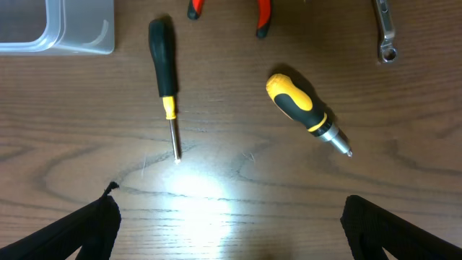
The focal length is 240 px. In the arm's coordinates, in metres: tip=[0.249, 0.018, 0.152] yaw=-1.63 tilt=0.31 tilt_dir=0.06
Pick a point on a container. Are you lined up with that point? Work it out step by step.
Container: pixel (48, 27)
Spot straight below the gripper: (235, 142)
Error right in the image ≈ -0.123 m
Error up in the image ≈ 0.093 m
Image right, in the arm's axes = (cos(yaw), sin(yaw)) = (cos(-1.63), sin(-1.63)) = (-0.059, -0.998)
Image up, in the arm's axes = (-sin(yaw), cos(yaw)) = (0.998, -0.059)
Move = error right · image right + error up · image up = -0.123 · (-0.059, -0.998) + 0.093 · (0.998, -0.059) = (0.100, 0.117) m
Target = tip + move = (0.249, 0.018) + (0.100, 0.117) = (0.349, 0.135) m
Distance to move = √(0.100² + 0.117²) = 0.154 m
Lined up (within 0.02 m)? 0.154 ≥ 0.02, so no
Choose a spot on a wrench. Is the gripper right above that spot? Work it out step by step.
Wrench: pixel (387, 50)
Spot straight below the gripper: (235, 142)
Error right in the image ≈ 0.151 m
Error up in the image ≈ 0.097 m
Image right, in the arm's axes = (cos(yaw), sin(yaw)) = (cos(-1.63), sin(-1.63)) = (-0.059, -0.998)
Image up, in the arm's axes = (-sin(yaw), cos(yaw)) = (0.998, -0.059)
Move = error right · image right + error up · image up = 0.151 · (-0.059, -0.998) + 0.097 · (0.998, -0.059) = (0.088, -0.156) m
Target = tip + move = (0.249, 0.018) + (0.088, -0.156) = (0.337, -0.138) m
Distance to move = √(0.088² + (-0.156)²) = 0.179 m
Lined up (within 0.02 m)? 0.179 ≥ 0.02, so no
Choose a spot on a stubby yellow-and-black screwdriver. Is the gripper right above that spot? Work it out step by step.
Stubby yellow-and-black screwdriver: pixel (294, 102)
Spot straight below the gripper: (235, 142)
Error right in the image ≈ 0.055 m
Error up in the image ≈ 0.045 m
Image right, in the arm's axes = (cos(yaw), sin(yaw)) = (cos(-1.63), sin(-1.63)) = (-0.059, -0.998)
Image up, in the arm's axes = (-sin(yaw), cos(yaw)) = (0.998, -0.059)
Move = error right · image right + error up · image up = 0.055 · (-0.059, -0.998) + 0.045 · (0.998, -0.059) = (0.042, -0.058) m
Target = tip + move = (0.249, 0.018) + (0.042, -0.058) = (0.291, -0.040) m
Distance to move = √(0.042² + (-0.058)²) = 0.072 m
Lined up (within 0.02 m)? 0.072 ≥ 0.02, so no
